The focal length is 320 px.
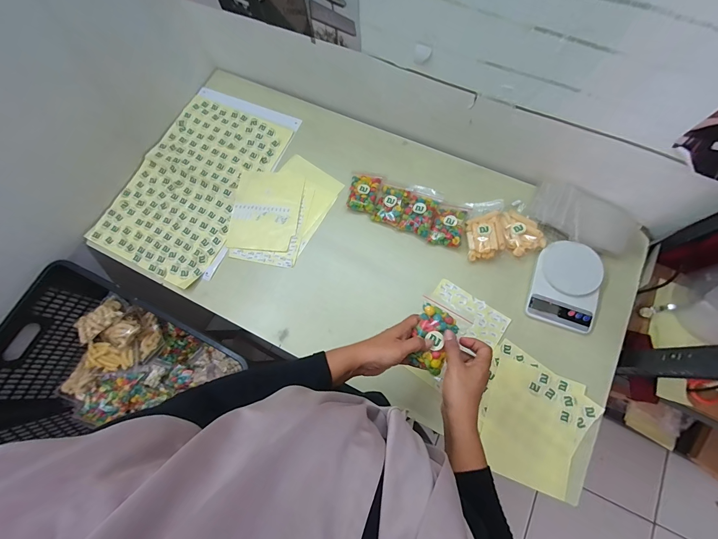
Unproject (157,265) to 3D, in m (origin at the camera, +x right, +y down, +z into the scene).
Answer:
(-0.488, -0.011, 0.761)

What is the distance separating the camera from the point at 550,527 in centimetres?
128.5

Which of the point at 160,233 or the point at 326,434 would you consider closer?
the point at 326,434

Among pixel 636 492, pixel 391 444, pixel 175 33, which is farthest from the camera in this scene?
pixel 636 492

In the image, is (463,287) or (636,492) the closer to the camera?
(463,287)

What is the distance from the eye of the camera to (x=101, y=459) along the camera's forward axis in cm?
21.1

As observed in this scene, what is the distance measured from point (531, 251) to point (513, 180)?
178 millimetres

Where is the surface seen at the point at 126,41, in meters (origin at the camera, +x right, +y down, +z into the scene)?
(-0.610, -0.596, 0.826)

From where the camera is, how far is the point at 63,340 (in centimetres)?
80.3

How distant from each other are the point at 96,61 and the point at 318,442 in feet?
3.75

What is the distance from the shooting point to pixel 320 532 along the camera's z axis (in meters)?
0.21

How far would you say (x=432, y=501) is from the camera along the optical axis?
0.812ft

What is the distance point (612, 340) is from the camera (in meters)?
0.64

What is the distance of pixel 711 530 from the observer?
1.16 metres

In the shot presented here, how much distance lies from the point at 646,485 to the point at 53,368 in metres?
1.98

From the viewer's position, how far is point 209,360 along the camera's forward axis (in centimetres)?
89.6

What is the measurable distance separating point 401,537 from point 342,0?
771 mm

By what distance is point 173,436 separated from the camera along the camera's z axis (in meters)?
0.26

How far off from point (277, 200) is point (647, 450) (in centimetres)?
162.5

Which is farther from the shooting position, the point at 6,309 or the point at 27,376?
the point at 27,376

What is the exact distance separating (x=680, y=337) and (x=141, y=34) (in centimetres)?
148.2

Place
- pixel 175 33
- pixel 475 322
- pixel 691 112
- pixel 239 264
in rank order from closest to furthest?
pixel 691 112
pixel 475 322
pixel 239 264
pixel 175 33

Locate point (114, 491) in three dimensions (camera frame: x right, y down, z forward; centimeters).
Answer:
(-14.8, 13.4, 19.0)
